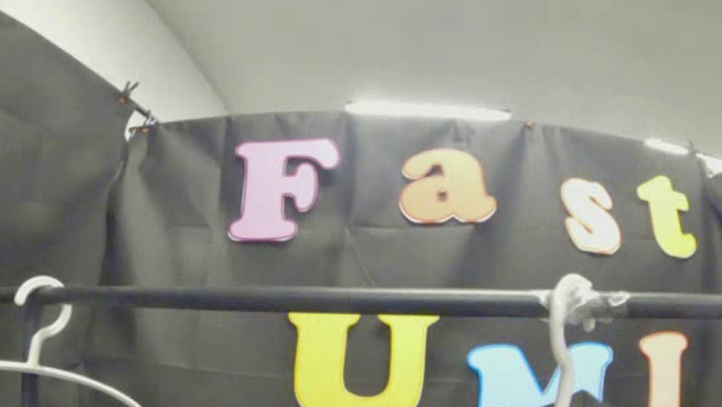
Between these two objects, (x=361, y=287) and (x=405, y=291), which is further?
(x=361, y=287)

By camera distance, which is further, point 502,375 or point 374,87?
point 374,87

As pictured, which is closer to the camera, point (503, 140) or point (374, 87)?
point (503, 140)

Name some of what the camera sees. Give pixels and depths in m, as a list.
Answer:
- black rail (334, 299): 0.260 m

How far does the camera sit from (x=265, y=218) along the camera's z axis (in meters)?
1.049

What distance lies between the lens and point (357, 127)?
3.908 ft

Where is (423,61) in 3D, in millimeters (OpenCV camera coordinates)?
(395, -939, 2316)

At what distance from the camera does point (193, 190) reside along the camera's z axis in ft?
3.531

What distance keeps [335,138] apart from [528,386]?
85.4 cm

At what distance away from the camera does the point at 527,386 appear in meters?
0.769

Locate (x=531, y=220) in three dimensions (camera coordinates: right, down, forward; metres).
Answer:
(0.422, 0.023, 0.987)

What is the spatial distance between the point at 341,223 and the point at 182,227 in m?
0.414

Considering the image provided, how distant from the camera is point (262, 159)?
1.134m

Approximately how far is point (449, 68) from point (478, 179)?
154.1 cm

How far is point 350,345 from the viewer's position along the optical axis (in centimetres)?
85.5

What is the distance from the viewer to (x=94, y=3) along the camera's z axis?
1245 mm

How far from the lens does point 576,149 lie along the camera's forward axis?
1.019 metres

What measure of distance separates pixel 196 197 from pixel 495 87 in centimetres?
203.3
